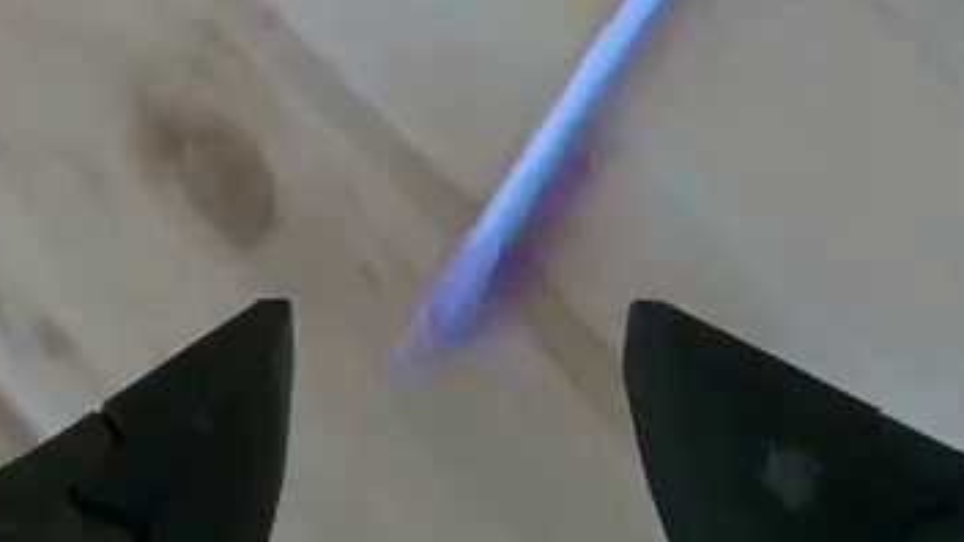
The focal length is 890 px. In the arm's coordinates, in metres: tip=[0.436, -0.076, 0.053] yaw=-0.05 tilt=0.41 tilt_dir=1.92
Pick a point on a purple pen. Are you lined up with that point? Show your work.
Purple pen: pixel (453, 310)
Spot straight below the gripper: (503, 302)
Error right in the picture ~ -0.010 m
Error up in the picture ~ -0.001 m
Picture right, in the arm's axes = (cos(yaw), sin(yaw)) = (cos(-0.05), sin(-0.05)) = (0.999, -0.050)
Picture up, in the arm's axes = (-sin(yaw), cos(yaw)) = (0.050, 0.999)
Move = error right * picture right + error up * picture up = -0.010 * (0.999, -0.050) + (-0.001) * (0.050, 0.999) = (-0.010, 0.000) m
Goal = tip + move = (0.436, -0.076) + (-0.010, 0.000) = (0.426, -0.076) m
Distance to move = sqrt((-0.010)**2 + 0.000**2) = 0.010 m
Lined up (within 0.02 m)? 0.010 < 0.02, so yes
